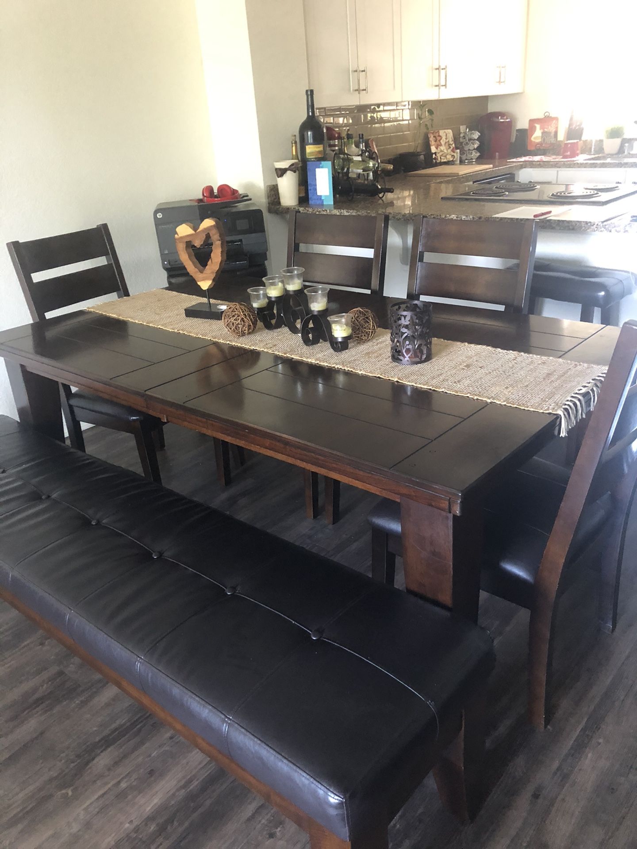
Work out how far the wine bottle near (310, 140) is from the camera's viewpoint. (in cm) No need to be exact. 430 cm
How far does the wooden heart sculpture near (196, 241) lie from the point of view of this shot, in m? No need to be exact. 2.98 m
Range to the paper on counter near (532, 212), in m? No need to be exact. 3.71 m
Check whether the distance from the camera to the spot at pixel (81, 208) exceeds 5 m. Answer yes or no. no
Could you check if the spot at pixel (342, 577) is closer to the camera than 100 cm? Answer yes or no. no
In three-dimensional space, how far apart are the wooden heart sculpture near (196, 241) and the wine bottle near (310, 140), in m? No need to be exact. 1.53 m
